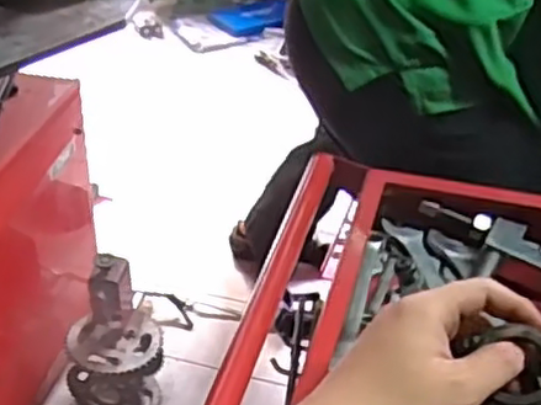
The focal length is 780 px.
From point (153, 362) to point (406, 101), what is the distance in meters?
0.808

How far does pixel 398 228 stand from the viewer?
0.731 metres

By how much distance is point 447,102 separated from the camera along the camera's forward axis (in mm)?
758

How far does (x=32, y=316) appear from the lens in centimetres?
136.9

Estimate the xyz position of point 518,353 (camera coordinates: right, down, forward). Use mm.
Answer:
(136, 87, 469)

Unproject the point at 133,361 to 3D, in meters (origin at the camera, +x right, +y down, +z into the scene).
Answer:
(-0.234, 0.274, 1.312)

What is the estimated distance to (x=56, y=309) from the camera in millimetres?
1426

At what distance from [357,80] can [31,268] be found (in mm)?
856

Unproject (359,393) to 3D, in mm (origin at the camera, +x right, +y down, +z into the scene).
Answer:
(47, 105, 434)

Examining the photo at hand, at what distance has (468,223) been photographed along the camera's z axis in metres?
0.714

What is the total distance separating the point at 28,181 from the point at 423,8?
66.9cm

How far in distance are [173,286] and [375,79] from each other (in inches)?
38.24

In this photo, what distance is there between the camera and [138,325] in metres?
1.364

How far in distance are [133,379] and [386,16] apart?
0.836 meters

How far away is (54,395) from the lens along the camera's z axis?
1417 mm

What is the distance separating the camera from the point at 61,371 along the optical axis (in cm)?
144.8

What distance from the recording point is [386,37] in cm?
75.2
